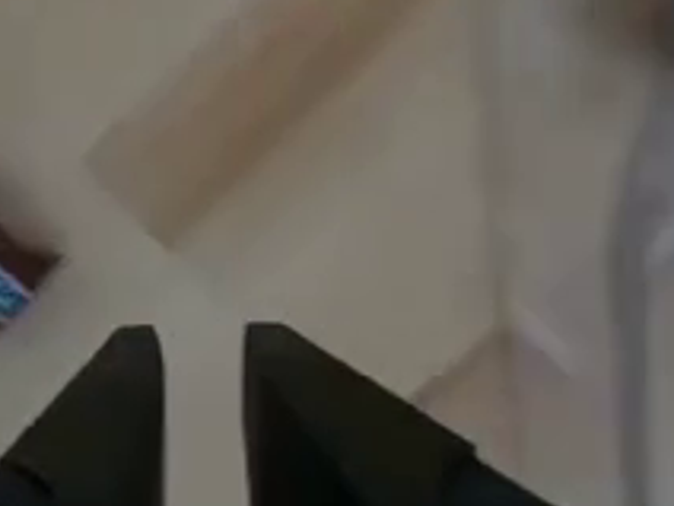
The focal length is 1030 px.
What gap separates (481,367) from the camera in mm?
253

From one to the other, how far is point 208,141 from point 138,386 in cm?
14.6

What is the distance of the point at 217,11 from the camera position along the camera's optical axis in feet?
0.73

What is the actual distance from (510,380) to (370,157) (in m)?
0.06

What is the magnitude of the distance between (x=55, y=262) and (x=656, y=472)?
0.15 meters

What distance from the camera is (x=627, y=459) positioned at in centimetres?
26.5

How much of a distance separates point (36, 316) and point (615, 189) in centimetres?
13.3

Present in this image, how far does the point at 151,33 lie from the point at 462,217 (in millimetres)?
81

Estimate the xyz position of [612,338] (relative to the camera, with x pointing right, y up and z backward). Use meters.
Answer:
(0.060, -0.019, -0.257)

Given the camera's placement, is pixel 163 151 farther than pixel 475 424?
No

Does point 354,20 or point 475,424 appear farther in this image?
point 475,424

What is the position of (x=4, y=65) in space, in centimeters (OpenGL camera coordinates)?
(-7.2, 4.1, -21.6)

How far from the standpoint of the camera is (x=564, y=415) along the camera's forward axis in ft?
0.85

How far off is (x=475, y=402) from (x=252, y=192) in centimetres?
7.2

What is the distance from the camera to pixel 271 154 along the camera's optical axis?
0.761 feet

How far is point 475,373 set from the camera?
253 mm

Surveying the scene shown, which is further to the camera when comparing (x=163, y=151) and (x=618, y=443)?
(x=618, y=443)

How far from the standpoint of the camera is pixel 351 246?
0.24 m

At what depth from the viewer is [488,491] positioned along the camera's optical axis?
7.4cm

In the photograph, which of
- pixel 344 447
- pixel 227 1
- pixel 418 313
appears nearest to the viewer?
pixel 344 447

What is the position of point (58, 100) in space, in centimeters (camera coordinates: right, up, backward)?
(-6.1, 3.4, -22.0)

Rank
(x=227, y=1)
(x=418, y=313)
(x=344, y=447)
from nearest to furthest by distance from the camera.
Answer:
(x=344, y=447)
(x=227, y=1)
(x=418, y=313)

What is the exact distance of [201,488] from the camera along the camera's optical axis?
248mm
